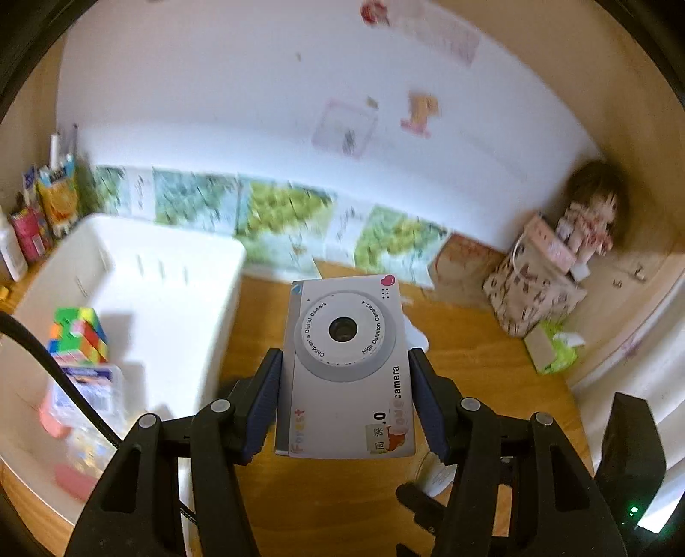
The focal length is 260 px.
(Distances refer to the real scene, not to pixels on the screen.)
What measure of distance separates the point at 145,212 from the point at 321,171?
0.321 metres

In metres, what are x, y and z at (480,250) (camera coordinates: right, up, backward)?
(0.279, 0.073, -0.484)

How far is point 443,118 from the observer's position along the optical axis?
301 millimetres

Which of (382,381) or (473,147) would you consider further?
(473,147)

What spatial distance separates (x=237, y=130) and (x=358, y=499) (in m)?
0.464

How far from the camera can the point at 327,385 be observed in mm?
103

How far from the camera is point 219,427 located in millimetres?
65

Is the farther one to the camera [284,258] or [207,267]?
[284,258]

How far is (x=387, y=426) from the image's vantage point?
0.302 ft

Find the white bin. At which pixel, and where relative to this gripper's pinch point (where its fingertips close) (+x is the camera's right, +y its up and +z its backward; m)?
(171, 283), offset (-0.227, 0.039, -0.164)

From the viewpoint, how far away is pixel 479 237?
45.8 centimetres

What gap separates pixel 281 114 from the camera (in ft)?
0.948

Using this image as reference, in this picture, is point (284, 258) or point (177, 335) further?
point (284, 258)

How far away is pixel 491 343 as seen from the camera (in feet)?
1.390

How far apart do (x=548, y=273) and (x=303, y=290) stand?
46.3cm

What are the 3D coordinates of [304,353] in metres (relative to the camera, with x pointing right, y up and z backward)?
(-0.017, -0.028, -0.109)

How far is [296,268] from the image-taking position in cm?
39.4

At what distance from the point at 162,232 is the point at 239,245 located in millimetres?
100
